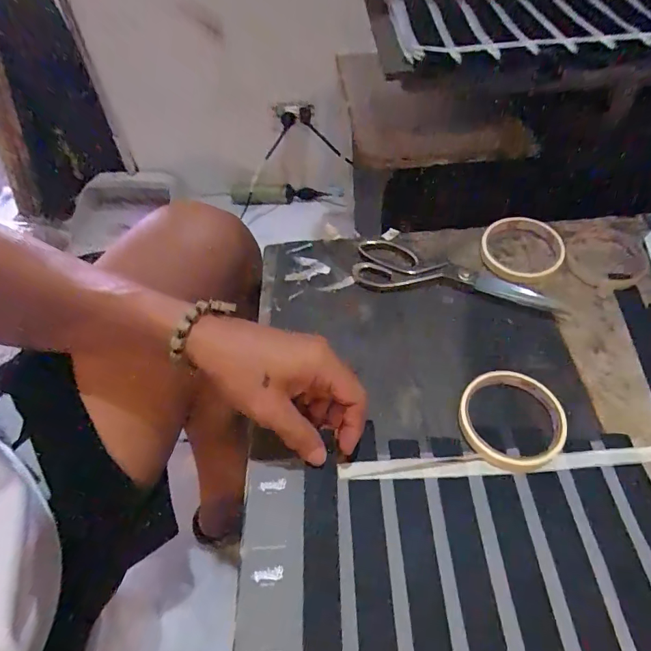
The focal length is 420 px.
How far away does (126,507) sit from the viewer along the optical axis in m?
0.44

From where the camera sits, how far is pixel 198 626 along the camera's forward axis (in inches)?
23.55

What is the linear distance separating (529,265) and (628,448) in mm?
229

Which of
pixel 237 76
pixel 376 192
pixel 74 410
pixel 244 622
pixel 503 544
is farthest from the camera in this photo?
pixel 237 76

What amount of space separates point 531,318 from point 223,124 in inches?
40.11

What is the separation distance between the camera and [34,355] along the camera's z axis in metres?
0.40

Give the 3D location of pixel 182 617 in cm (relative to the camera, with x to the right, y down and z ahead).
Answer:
(-20.4, 42.1, 60.5)

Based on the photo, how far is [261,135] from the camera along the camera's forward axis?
1.09 metres

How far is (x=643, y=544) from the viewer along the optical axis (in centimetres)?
29.0

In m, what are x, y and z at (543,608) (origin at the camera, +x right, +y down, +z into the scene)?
(0.154, 0.199, 0.281)

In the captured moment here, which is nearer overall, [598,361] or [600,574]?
[600,574]

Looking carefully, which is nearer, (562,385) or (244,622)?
(244,622)

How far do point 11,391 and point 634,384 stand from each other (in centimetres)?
57.3

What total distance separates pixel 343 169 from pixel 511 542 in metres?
0.93

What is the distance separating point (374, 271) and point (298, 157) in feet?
2.43

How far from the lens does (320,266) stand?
481 millimetres

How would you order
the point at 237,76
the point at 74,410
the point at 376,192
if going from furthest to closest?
the point at 237,76 > the point at 376,192 > the point at 74,410

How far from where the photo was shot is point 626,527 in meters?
0.30

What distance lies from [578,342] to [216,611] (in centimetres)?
60.5

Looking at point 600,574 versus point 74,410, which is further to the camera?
point 74,410

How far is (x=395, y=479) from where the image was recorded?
0.33m

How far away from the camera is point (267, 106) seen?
99.3cm

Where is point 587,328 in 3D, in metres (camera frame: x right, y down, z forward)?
(0.265, 0.002, 0.413)
